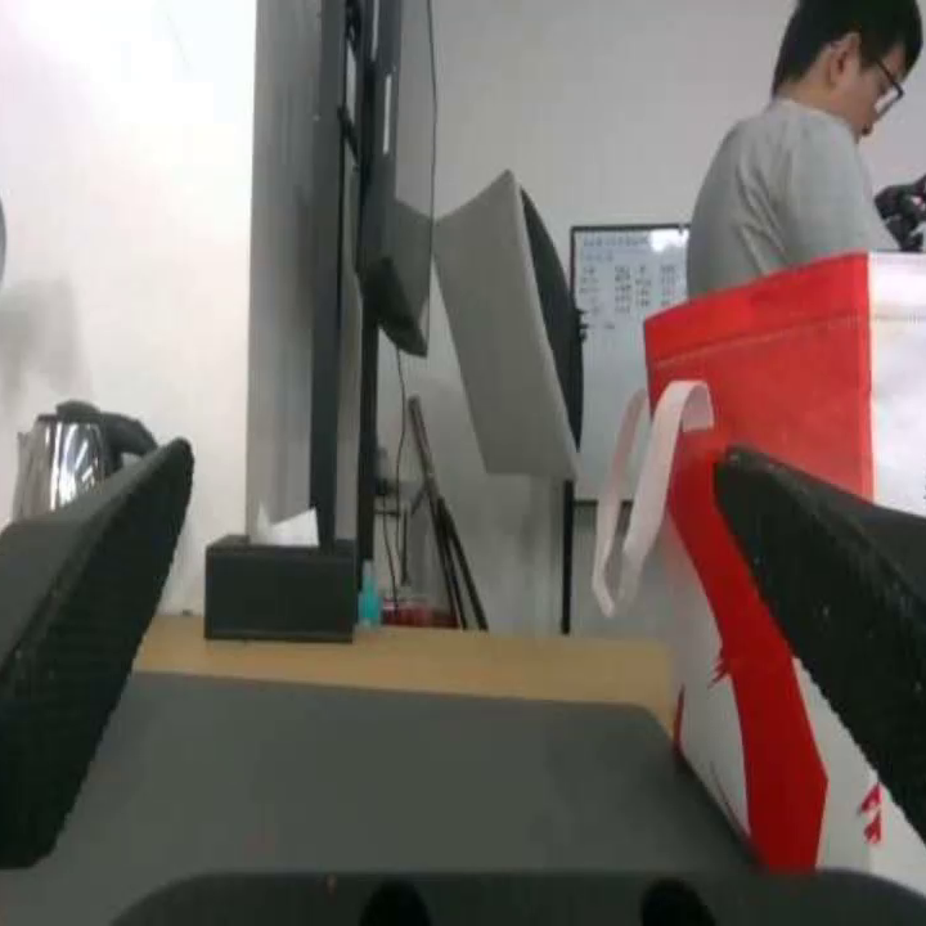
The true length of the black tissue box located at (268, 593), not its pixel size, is 200 mm.
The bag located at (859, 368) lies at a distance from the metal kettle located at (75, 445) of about 866 mm.
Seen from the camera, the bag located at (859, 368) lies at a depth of 317 mm.
